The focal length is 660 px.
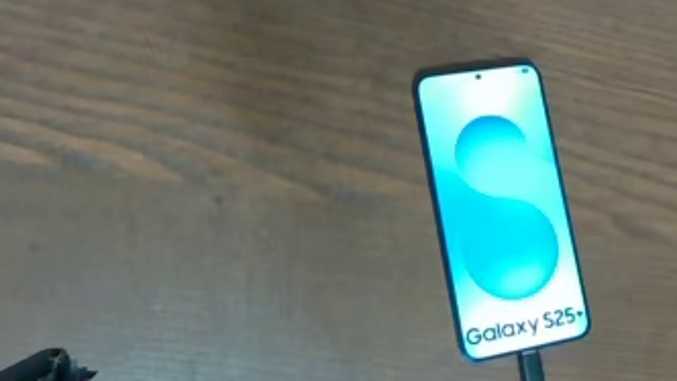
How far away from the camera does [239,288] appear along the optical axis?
34.6cm

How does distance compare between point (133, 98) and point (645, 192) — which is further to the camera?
point (645, 192)

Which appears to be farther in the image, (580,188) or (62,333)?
(580,188)

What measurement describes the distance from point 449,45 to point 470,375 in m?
0.18

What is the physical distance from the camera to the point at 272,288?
1.140ft

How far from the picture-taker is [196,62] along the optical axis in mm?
357

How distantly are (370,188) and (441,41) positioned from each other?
0.10 m

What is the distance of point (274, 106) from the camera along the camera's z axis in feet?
1.18

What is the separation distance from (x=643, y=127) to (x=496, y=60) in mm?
100

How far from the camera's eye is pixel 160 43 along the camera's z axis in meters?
0.35

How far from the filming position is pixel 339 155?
0.36 meters

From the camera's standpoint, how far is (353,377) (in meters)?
0.35

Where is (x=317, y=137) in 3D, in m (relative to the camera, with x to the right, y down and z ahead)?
(-0.011, -0.029, 0.359)

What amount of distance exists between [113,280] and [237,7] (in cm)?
15.5

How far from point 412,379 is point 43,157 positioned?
217mm

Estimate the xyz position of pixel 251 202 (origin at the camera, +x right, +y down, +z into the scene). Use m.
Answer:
(-0.044, 0.006, 0.351)

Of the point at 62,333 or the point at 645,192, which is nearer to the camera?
the point at 62,333

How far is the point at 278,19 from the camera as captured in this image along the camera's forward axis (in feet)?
1.19

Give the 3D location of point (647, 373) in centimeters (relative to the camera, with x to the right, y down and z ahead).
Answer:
(17.6, 10.5, 36.4)

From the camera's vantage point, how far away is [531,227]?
1.171ft

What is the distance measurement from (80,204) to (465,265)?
0.20 meters
